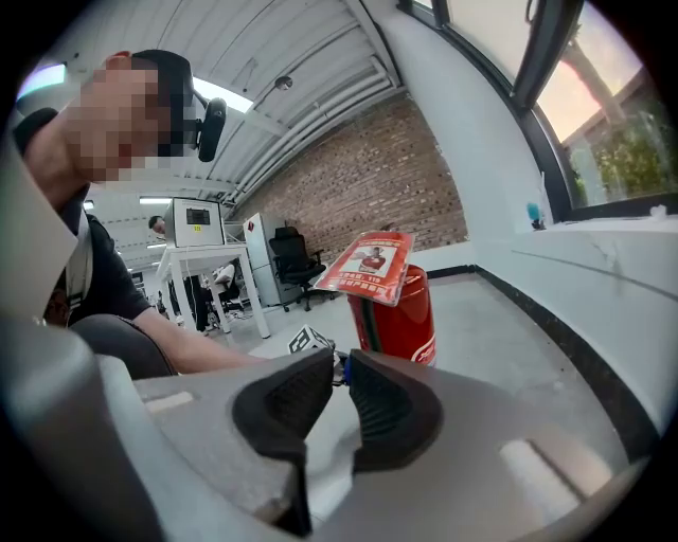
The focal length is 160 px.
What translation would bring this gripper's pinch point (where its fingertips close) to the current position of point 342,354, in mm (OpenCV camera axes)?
(13, 150, 260)

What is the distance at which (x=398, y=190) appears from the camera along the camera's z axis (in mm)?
1780

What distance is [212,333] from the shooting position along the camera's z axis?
155.2 centimetres

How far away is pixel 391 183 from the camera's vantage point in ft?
5.932

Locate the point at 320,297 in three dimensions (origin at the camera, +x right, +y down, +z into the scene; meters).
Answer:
(-0.290, 0.396, 2.337)

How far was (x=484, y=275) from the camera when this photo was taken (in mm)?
1134

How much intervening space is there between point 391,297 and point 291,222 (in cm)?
292.6

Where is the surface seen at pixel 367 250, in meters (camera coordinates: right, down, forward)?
(0.035, -0.027, 0.203)

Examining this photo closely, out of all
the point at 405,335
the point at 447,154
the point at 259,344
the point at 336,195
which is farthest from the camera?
the point at 336,195

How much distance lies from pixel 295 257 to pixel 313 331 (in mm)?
1951

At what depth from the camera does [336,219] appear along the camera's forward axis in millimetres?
2300

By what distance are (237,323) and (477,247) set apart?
289.6 centimetres

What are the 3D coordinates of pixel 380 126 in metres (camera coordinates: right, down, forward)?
(0.547, -1.949, 1.678)

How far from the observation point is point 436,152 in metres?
1.449

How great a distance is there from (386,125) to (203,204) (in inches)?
91.03

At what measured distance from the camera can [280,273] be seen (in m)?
1.870

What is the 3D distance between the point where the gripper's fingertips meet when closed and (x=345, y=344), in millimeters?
814

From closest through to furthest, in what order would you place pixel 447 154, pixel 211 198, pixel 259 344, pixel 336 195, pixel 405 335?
pixel 405 335 → pixel 259 344 → pixel 447 154 → pixel 336 195 → pixel 211 198

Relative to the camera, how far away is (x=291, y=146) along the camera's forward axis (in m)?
2.205

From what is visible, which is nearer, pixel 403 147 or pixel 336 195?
pixel 403 147

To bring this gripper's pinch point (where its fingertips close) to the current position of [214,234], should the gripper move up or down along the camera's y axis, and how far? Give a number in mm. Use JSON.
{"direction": "up", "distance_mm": 366}

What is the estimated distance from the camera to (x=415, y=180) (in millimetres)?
1653

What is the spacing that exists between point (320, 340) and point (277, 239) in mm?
2140

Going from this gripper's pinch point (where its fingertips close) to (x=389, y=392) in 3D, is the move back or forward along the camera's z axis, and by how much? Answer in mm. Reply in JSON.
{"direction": "back", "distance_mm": 41}

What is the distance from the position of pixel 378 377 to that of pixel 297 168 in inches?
124.09

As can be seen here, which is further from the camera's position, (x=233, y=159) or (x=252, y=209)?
(x=252, y=209)

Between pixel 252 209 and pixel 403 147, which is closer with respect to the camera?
pixel 403 147
